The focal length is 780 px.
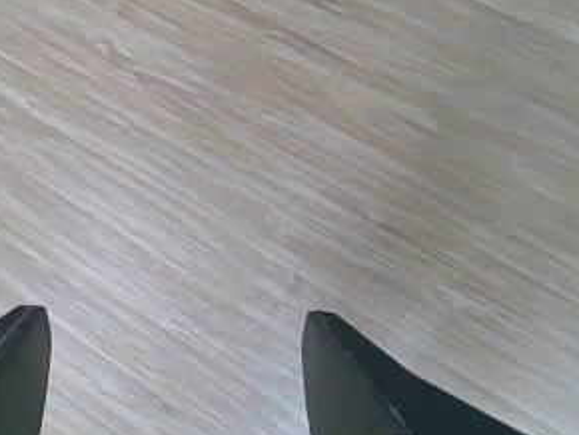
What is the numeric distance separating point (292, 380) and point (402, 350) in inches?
1.58

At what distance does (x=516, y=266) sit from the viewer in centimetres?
26.0

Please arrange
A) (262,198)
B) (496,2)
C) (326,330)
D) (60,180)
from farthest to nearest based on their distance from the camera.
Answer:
1. (60,180)
2. (262,198)
3. (496,2)
4. (326,330)

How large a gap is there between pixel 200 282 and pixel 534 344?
115 millimetres

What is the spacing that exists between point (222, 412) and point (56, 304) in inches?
3.16

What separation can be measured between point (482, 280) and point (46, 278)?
0.542 ft

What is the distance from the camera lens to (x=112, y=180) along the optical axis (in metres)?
0.30

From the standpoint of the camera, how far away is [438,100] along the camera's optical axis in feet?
0.88

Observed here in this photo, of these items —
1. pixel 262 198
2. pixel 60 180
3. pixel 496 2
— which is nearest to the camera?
pixel 496 2

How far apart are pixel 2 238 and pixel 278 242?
0.12 meters

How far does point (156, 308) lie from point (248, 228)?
0.157 ft

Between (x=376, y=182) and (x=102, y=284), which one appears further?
(x=102, y=284)

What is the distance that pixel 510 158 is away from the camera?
0.26 metres

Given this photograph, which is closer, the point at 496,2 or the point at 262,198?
the point at 496,2

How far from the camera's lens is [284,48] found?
28.1cm

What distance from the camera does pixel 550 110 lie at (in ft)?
0.85

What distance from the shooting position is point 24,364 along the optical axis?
0.12 meters

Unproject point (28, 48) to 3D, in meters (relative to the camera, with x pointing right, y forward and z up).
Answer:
(-0.106, 0.309, 0.069)

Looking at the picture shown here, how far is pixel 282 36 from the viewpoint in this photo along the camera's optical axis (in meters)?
0.28

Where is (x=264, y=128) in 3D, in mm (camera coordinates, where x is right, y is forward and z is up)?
(-10, 283, 32)

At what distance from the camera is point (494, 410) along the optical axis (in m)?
0.26

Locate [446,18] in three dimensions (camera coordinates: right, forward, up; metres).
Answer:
(0.051, 0.267, 0.065)
